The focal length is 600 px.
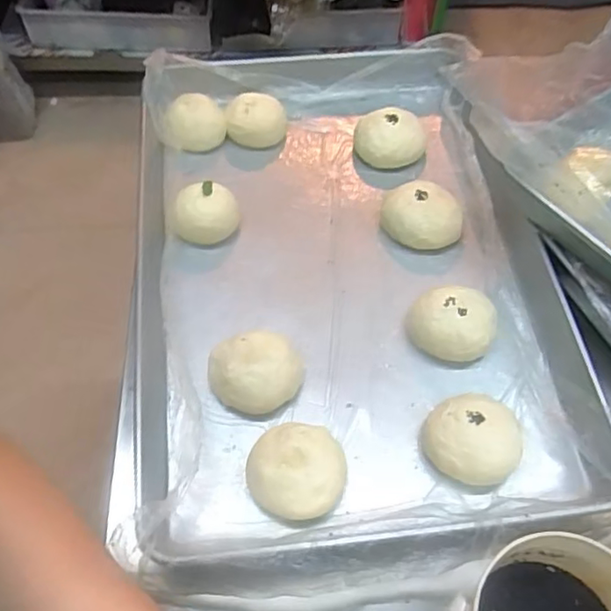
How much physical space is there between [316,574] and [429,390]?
0.710ft

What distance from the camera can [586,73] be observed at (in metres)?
0.69

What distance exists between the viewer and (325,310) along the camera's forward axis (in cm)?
62.6

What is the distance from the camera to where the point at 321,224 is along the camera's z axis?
695 millimetres

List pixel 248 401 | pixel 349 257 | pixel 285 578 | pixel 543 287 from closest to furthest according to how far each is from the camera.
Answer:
pixel 285 578 → pixel 248 401 → pixel 543 287 → pixel 349 257

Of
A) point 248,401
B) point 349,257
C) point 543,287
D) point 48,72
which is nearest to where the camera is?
point 248,401

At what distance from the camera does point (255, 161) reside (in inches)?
29.71

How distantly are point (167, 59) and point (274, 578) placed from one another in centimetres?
62.7

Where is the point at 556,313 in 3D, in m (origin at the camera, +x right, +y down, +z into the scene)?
(0.242, 0.010, 0.576)

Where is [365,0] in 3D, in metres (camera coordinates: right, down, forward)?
(0.193, -0.958, 2.030)

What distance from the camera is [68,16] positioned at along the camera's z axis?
6.978 ft

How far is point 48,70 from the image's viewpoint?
7.512ft

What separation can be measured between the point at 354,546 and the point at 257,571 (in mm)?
75

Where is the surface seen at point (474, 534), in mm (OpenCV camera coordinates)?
(131, 177, 442)

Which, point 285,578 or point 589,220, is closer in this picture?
point 285,578

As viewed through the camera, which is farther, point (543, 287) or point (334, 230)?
point (334, 230)

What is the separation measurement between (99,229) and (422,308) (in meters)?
1.60

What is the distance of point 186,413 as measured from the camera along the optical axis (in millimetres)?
534

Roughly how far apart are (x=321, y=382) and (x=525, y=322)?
0.21 m

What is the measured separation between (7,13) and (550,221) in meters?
2.20

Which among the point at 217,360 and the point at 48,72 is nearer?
the point at 217,360

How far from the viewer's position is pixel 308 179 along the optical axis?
738mm

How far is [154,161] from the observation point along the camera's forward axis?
0.76 metres
